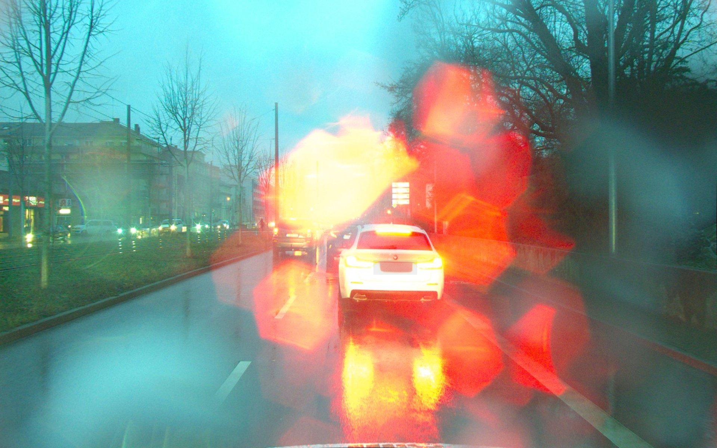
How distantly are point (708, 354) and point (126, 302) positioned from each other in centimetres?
915

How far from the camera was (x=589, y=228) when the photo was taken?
16.2 metres

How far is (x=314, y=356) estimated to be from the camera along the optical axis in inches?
372

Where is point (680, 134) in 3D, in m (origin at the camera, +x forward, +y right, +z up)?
(16.56, 8.68, 2.25)

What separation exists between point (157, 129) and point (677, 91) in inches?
639

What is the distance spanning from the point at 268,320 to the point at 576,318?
5.17 meters

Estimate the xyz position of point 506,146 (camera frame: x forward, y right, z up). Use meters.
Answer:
(25.52, 6.04, 3.00)

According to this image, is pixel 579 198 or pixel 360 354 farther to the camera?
pixel 579 198

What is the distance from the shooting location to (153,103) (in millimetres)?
20477

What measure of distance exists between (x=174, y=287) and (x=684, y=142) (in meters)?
12.7

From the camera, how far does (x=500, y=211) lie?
76.2ft

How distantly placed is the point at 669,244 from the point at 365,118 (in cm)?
4891

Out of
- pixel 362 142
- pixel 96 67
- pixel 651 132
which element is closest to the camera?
pixel 96 67

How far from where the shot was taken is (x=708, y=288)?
322 inches

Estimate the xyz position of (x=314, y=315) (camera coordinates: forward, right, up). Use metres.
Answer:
(9.66, -0.81, -1.45)

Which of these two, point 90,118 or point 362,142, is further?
point 362,142

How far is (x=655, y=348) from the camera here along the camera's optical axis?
7608mm

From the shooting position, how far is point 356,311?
9.65 m

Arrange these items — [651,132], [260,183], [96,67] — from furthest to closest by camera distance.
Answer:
[260,183] > [651,132] > [96,67]

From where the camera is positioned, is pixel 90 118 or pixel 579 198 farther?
pixel 579 198

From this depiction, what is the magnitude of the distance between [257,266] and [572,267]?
48.8 feet

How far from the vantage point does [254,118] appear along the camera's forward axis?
3138 centimetres

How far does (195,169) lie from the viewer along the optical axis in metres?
21.2
